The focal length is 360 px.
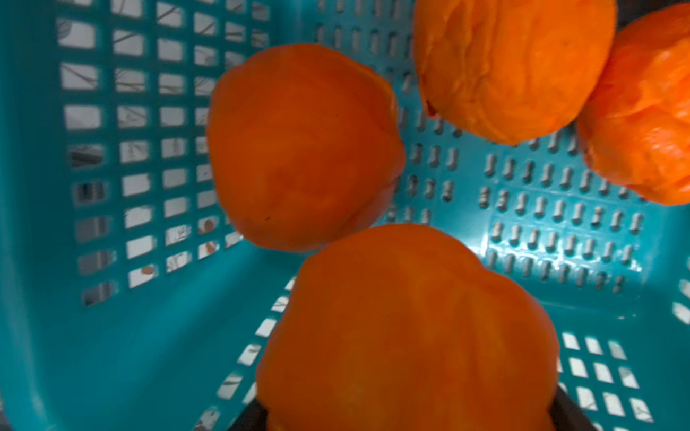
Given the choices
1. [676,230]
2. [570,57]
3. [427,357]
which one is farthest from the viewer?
[676,230]

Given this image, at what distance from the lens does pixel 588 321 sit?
0.531ft

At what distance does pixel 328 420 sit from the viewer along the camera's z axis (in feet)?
0.24

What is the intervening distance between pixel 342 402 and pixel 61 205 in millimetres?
98

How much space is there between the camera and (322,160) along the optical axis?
117mm

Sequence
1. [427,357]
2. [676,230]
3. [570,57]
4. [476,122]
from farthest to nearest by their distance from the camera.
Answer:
[676,230] > [476,122] > [570,57] > [427,357]

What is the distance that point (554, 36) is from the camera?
9.0cm

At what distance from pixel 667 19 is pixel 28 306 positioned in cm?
20.4

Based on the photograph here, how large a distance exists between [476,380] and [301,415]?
0.04 m

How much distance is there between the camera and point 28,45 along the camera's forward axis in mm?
102

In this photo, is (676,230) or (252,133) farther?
(676,230)

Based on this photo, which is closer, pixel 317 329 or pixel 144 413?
pixel 317 329

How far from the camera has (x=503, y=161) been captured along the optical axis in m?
0.16

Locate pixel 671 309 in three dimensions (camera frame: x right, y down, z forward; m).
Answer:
(0.151, 0.041, 0.145)

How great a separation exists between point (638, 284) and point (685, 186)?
0.07m

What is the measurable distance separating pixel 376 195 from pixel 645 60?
0.316ft

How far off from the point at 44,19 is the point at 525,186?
6.93 inches

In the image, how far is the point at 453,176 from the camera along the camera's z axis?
17.0 centimetres

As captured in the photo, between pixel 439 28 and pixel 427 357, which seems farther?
pixel 439 28

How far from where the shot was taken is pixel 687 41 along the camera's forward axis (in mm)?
87

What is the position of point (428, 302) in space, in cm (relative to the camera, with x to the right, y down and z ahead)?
(1.9, 1.8, 7.8)

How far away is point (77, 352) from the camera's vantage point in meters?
0.13

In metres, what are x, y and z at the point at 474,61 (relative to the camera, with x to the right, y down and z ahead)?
(0.040, -0.044, 0.101)
